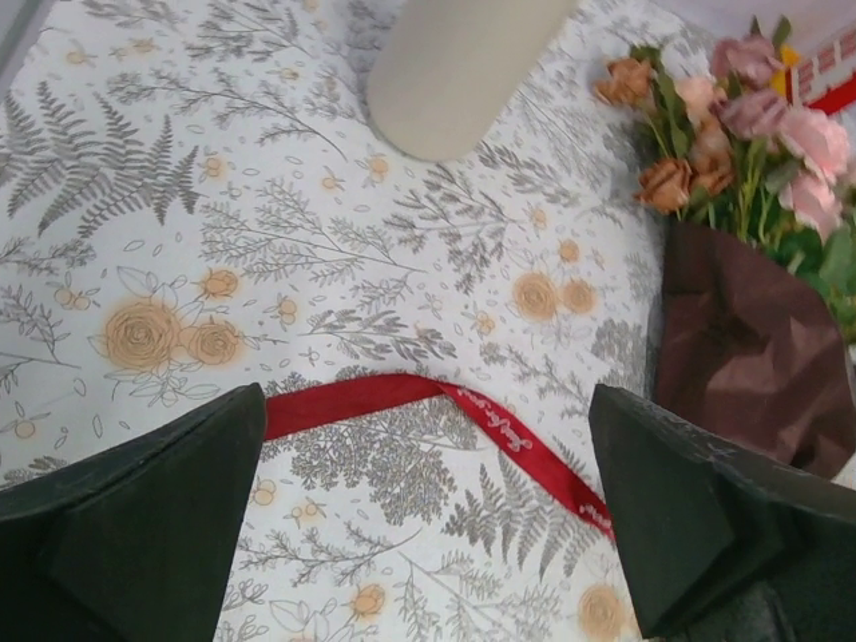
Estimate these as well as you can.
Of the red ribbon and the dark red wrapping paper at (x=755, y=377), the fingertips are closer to the red ribbon.
